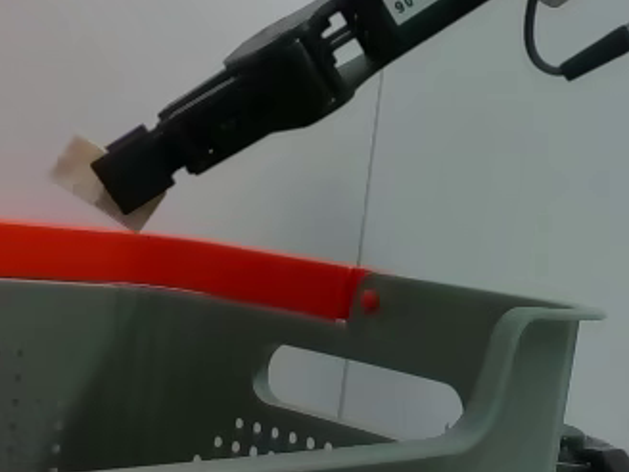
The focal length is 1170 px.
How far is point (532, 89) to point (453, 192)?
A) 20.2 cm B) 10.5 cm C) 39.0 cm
B) 10.5 cm
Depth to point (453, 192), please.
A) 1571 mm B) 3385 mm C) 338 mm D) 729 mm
D) 729 mm
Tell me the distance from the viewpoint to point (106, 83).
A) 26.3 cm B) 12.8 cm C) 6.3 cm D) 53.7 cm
D) 53.7 cm
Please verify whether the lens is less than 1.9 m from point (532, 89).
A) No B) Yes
B) Yes
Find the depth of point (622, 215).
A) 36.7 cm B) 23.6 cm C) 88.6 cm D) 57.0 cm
C) 88.6 cm
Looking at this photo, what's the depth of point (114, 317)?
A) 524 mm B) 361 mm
A) 524 mm
